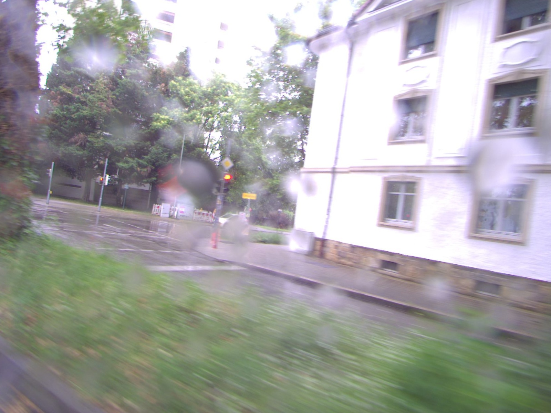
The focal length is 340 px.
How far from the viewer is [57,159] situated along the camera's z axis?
35822 millimetres

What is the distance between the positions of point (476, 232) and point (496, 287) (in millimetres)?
1653

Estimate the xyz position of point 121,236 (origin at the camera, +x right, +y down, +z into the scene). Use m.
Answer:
(-6.07, 1.16, 13.32)

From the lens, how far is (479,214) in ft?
34.7

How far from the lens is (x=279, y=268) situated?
1056cm

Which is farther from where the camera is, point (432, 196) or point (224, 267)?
point (432, 196)

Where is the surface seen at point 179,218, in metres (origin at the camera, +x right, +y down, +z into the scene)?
(-9.68, 1.17, 34.20)

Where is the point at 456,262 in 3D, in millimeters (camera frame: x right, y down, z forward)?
(5679, 1698, 10720)

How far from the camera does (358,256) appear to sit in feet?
43.2

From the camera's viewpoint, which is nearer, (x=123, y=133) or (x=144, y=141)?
(x=144, y=141)

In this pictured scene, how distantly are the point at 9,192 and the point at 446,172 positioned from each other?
11535mm

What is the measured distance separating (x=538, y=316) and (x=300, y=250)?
28.7ft

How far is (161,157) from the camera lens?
34.6 metres

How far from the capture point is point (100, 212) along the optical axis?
2895cm

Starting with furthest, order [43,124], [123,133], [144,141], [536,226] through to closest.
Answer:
[123,133], [144,141], [536,226], [43,124]

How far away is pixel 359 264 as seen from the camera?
13.1 m

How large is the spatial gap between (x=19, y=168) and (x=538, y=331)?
1055 cm

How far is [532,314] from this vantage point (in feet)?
29.0

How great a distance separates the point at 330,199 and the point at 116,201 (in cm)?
4233

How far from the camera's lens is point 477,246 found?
10363mm

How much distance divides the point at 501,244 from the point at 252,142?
3099cm

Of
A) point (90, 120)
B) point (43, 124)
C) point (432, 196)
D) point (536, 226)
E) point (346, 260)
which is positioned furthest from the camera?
point (90, 120)
